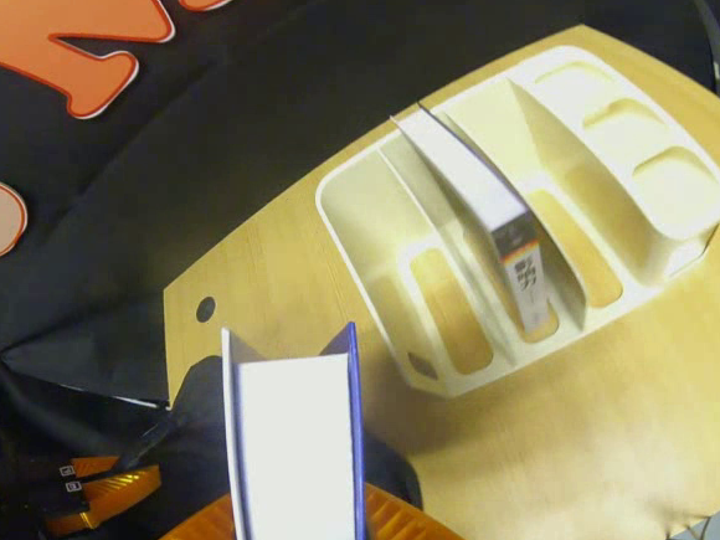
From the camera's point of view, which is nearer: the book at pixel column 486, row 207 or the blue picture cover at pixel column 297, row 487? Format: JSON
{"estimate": "blue picture cover"}

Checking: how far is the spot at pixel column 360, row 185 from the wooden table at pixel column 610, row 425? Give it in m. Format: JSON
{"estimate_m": 0.376}

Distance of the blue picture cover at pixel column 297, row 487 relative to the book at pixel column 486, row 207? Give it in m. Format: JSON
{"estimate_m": 0.211}

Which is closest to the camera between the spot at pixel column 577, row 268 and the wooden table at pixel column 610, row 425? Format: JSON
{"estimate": "wooden table at pixel column 610, row 425"}

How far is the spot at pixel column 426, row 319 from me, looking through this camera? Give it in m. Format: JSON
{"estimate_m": 0.470}

